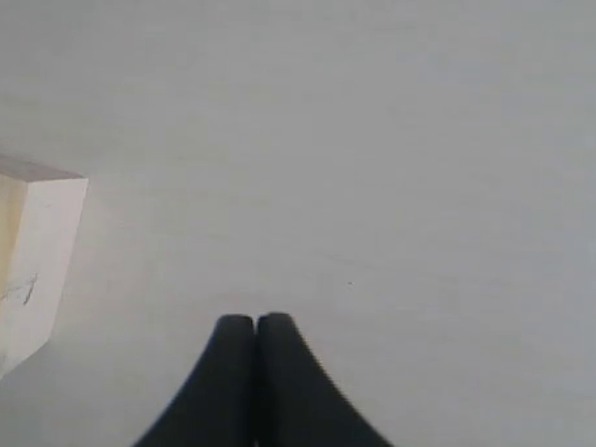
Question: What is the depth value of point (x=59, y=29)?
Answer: ~293 mm.

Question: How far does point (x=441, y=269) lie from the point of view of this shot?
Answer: ~310 mm.

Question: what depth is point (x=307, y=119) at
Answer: ~301 mm.

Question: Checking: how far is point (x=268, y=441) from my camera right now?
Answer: ~94 mm.

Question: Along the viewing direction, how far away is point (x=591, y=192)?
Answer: ~310 mm.

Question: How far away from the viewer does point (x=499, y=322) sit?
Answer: ~314 mm.

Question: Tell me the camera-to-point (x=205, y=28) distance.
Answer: ~296 mm.

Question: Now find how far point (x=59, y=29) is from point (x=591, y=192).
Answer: ~259 mm.

